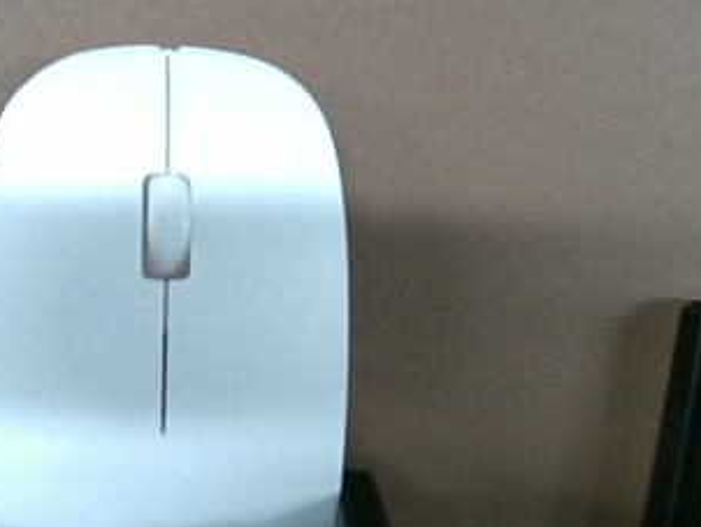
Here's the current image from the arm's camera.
[INFO] camera range to the mouse located at <161, 377>: 12.9 cm
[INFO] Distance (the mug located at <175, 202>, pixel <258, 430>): not visible
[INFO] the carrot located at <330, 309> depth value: not found
[INFO] pixel <251, 254> camera range: 13.1 cm
[INFO] lens-to-pixel <430, 488> distance: 17.6 cm
